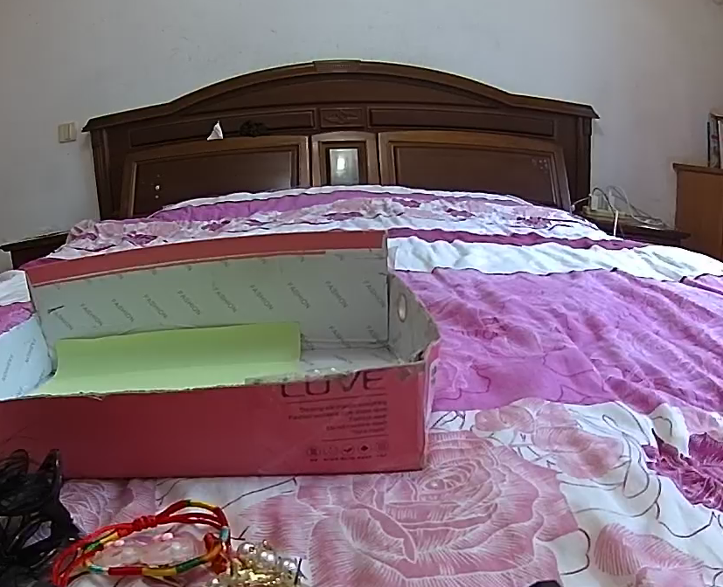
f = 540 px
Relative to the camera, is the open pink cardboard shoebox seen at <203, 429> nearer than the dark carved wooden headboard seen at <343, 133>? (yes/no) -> yes
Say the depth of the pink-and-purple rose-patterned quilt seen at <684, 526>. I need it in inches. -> 6.9
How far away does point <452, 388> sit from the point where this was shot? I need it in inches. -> 12.2
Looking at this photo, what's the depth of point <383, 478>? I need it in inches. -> 8.9
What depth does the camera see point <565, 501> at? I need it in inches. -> 7.7
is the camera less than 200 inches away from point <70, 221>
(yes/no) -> yes
